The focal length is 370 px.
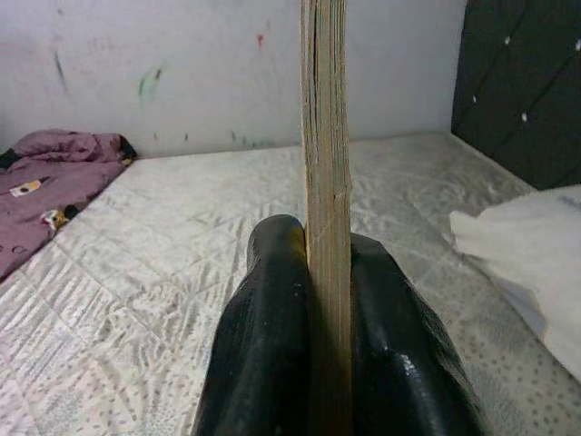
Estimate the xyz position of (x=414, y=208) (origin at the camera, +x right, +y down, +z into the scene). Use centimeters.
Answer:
(31.9, -2.1, 95.3)

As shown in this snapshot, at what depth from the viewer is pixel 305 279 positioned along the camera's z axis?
6.9 centimetres

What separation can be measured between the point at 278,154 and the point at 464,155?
2.144 ft

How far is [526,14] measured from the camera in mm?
958

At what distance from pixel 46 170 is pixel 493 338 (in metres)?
1.48

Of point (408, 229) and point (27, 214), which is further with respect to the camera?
point (27, 214)

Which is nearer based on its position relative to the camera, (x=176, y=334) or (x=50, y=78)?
(x=176, y=334)

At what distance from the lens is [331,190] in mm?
73

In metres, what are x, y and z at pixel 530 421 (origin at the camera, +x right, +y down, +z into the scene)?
(0.302, 0.259, 0.462)

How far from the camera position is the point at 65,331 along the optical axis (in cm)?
66.7

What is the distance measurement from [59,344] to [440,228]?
0.81 m

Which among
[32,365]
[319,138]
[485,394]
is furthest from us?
[32,365]

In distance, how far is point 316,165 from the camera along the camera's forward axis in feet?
0.25

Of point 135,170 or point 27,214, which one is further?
point 135,170

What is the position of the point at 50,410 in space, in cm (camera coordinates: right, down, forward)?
(-34.9, 28.0, 53.0)

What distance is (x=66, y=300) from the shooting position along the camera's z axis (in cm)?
74.5

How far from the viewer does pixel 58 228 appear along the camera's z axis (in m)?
1.01

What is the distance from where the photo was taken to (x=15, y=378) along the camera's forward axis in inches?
23.13

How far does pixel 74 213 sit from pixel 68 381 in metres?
0.65

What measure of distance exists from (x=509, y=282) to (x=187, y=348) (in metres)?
0.54

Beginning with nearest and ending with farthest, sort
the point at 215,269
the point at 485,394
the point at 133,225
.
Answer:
the point at 485,394 → the point at 215,269 → the point at 133,225

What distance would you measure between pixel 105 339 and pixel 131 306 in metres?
0.08

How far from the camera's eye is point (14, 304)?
0.75m
